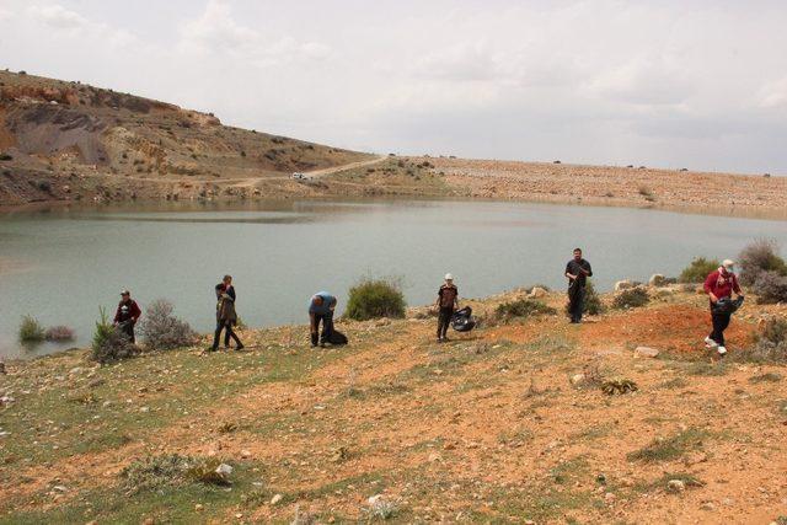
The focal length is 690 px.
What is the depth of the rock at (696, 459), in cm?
755.1
